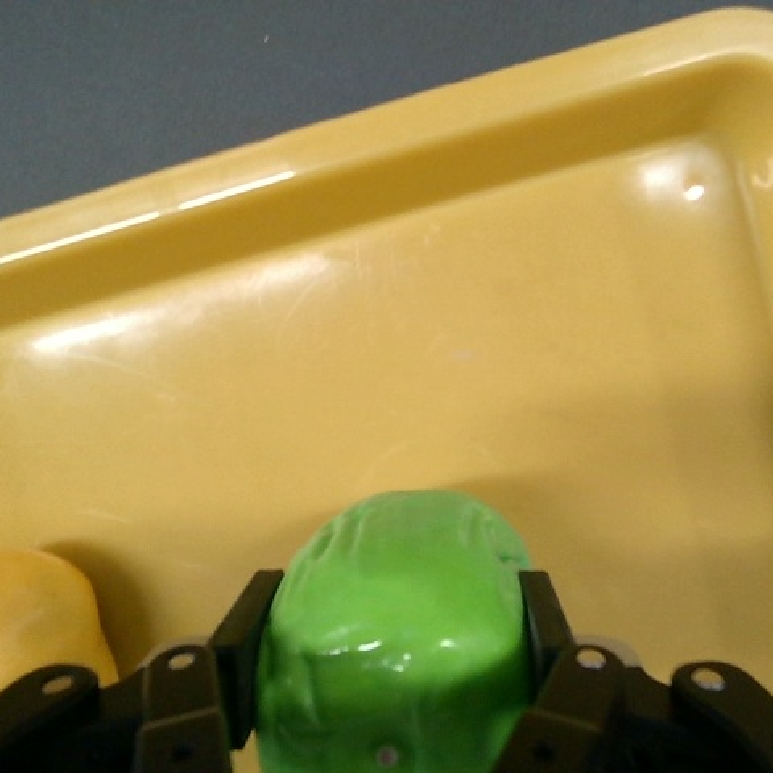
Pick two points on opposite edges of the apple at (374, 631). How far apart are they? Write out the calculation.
True size ≈ 5.6 cm
Edges: (264, 631), (538, 631)
Size in pixels = 538 - 264 = 274 px
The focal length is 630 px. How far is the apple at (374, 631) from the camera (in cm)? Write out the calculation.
Distance from the camera = focal length * true size / size in pixels = 630 * 5.6 / 274 = 12.9 cm
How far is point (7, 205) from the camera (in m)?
0.20
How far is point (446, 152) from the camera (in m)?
0.18
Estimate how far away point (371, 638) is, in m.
0.12
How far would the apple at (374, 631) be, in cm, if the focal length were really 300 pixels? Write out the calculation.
Distance from the camera = focal length * true size / size in pixels = 300 * 5.6 / 274 = 6.1 cm
